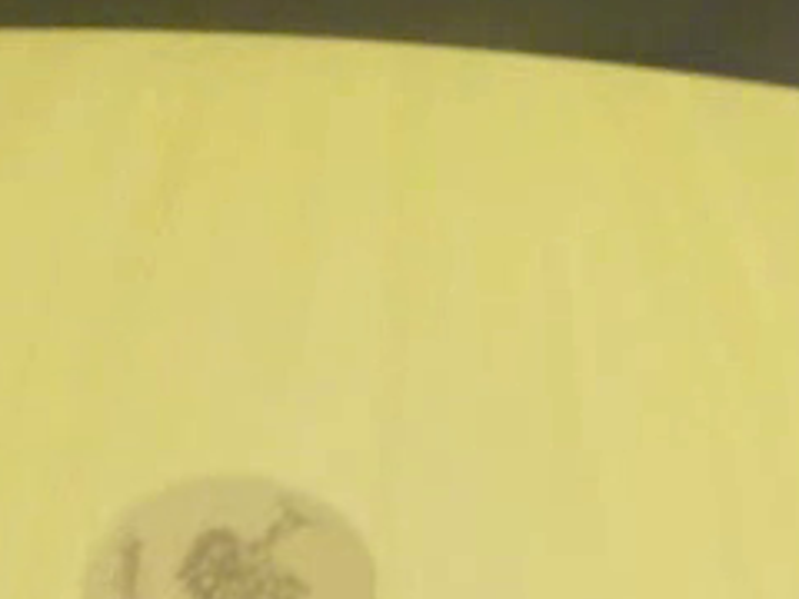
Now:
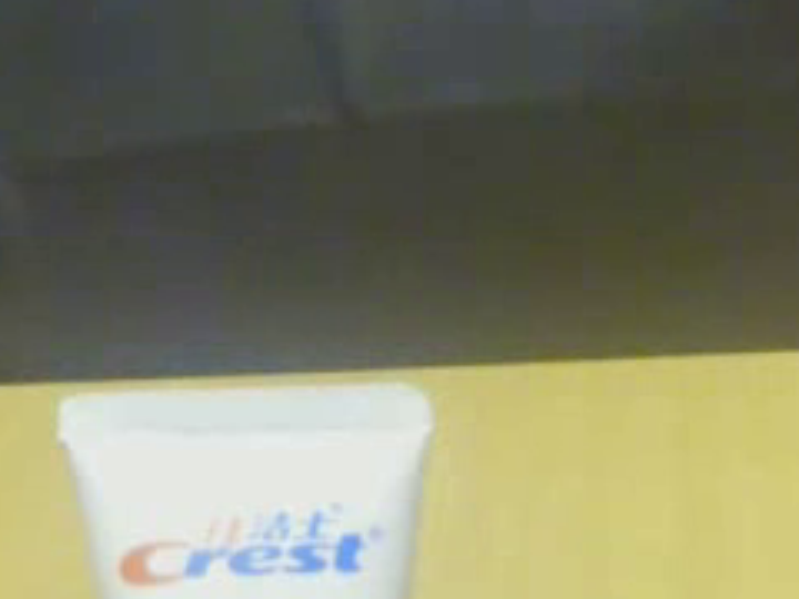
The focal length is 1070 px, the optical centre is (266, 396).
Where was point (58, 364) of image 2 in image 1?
out of view
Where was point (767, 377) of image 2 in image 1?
[487, 90]
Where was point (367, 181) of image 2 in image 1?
out of view
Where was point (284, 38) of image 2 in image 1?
out of view
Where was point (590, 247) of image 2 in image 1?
out of view
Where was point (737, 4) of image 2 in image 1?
out of view
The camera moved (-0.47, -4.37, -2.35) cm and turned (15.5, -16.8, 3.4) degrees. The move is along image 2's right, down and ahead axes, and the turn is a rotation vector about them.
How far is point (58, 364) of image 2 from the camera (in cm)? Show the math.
Same point in image 1: out of view, so can't triangulate
Estimated depth ≈ 75.8 cm
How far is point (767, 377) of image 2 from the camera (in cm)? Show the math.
Same point in image 1: (487, 90)
Lens distortion: too large to triangulate
Estimated depth ≈ 59.3 cm
